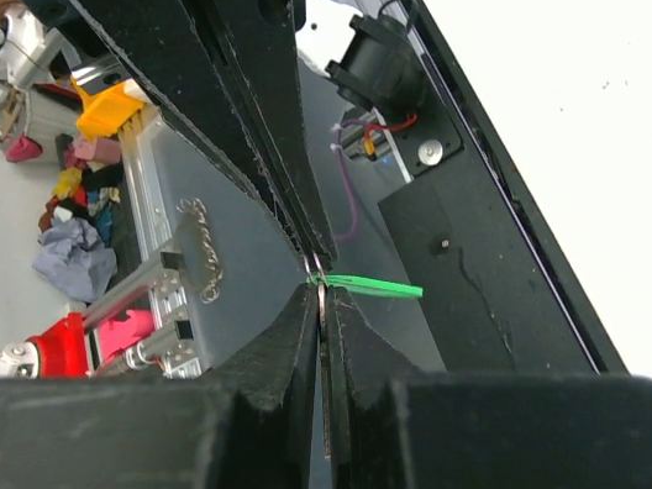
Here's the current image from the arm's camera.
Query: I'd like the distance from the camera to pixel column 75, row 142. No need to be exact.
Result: 2.34 m
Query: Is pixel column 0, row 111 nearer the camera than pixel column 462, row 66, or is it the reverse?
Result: pixel column 462, row 66
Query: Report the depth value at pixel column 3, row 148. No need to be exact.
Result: 2.31 m
